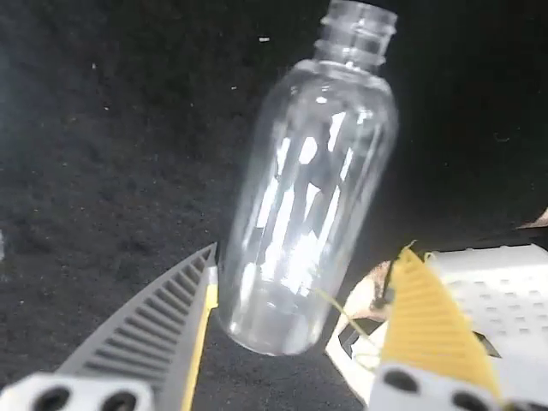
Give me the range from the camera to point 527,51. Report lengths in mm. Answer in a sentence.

Along the camera's viewing axis, point 527,51 is 136 millimeters out.

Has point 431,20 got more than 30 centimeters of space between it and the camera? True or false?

False.

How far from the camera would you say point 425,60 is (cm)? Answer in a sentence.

Along the camera's viewing axis, point 425,60 is 13.6 centimeters out.

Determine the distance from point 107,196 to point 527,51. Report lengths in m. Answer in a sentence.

distance from point 107,196 to point 527,51 is roughly 0.163 meters

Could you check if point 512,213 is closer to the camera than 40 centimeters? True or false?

True.

